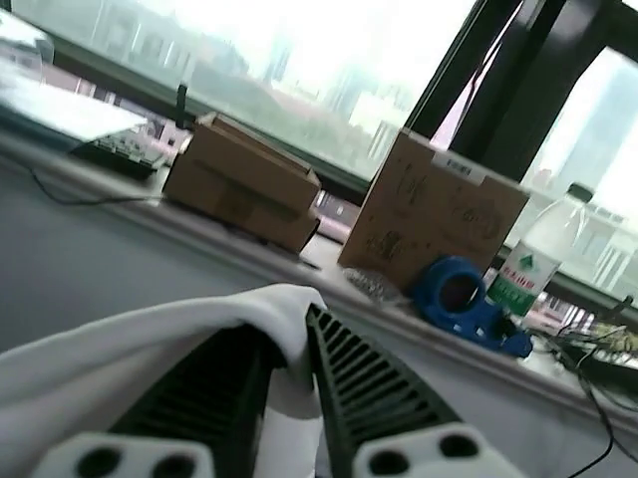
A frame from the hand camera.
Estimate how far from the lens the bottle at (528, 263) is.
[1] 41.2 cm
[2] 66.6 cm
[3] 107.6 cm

[2]

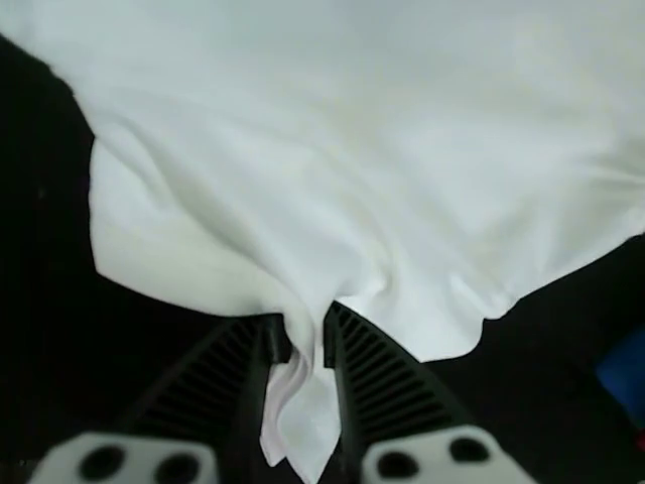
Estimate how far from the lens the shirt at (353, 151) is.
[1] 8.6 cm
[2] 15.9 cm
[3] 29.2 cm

[2]

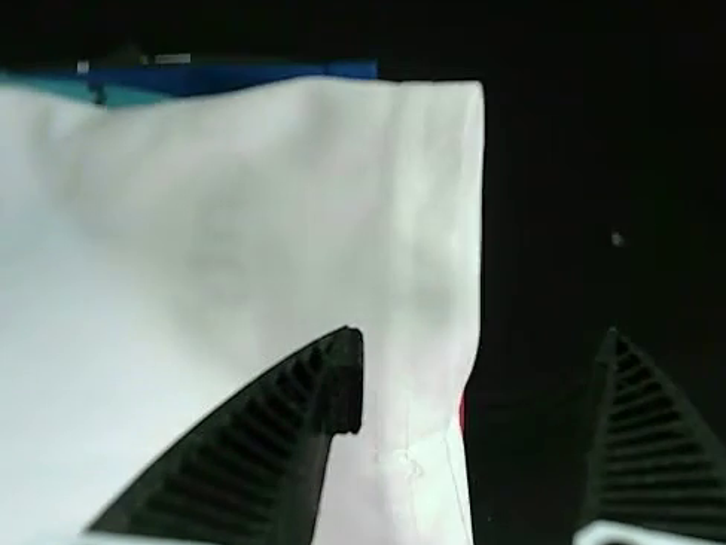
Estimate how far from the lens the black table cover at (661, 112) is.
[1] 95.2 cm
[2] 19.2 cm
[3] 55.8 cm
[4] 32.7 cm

[4]

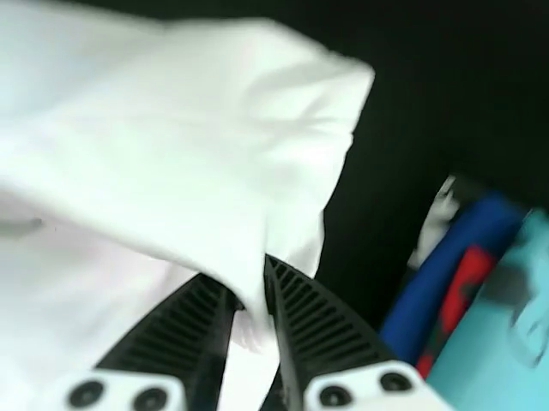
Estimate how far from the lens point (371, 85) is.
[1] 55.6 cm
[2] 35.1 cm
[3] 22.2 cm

[3]

